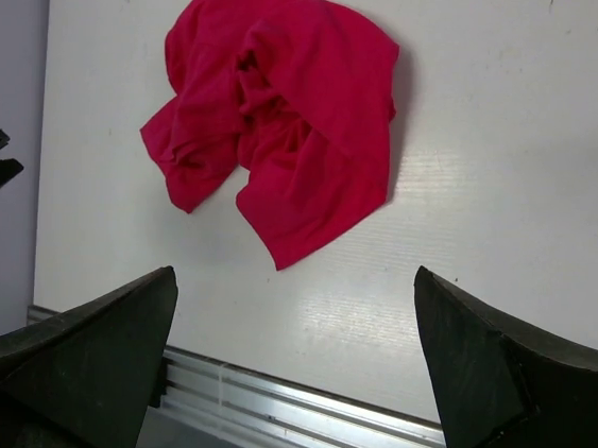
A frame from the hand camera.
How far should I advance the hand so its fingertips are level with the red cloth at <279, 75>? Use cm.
30.7
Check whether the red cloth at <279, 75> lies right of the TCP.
no
